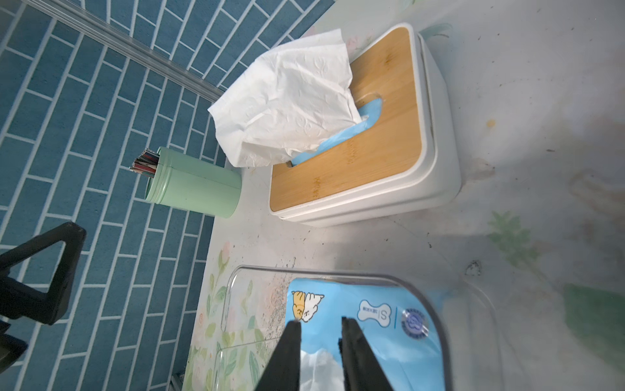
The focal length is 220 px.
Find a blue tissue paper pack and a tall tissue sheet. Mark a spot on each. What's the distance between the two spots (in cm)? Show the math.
Blue tissue paper pack: pixel (391, 315), depth ≈ 12.8 cm
Tall tissue sheet: pixel (287, 105), depth ≈ 17.1 cm
Gap in the image plane ≈ 14.7 cm
Depth gap = 17.1 − 12.8 = 4.3 cm
Distance = √(gap in the image plane² + depth gap²) = √(14.7² + 4.3²) = 15.3 cm
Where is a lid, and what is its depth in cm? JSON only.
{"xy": [385, 151], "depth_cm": 15.5}
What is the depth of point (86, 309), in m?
0.461
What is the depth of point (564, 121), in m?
0.144
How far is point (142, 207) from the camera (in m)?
0.543
